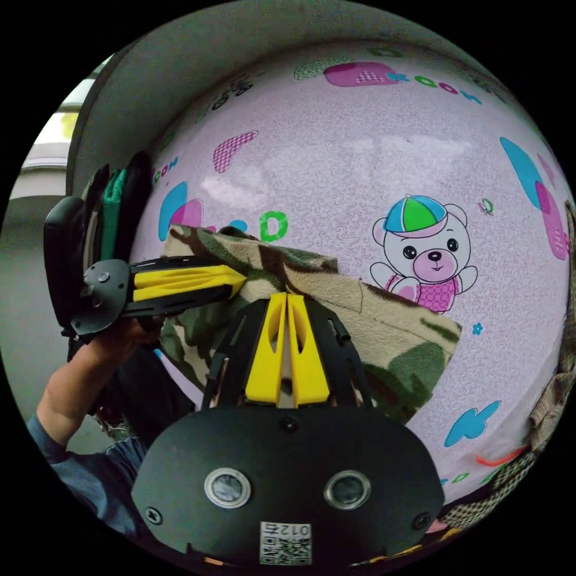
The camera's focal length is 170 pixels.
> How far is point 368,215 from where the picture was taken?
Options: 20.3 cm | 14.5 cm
14.5 cm
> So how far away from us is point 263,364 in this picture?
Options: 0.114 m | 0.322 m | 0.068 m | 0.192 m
0.068 m
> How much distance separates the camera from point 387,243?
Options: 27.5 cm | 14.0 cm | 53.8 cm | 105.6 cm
14.0 cm
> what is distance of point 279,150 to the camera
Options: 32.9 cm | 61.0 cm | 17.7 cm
17.7 cm
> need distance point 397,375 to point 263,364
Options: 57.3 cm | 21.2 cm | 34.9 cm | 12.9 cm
12.9 cm
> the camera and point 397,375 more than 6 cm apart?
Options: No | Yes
Yes
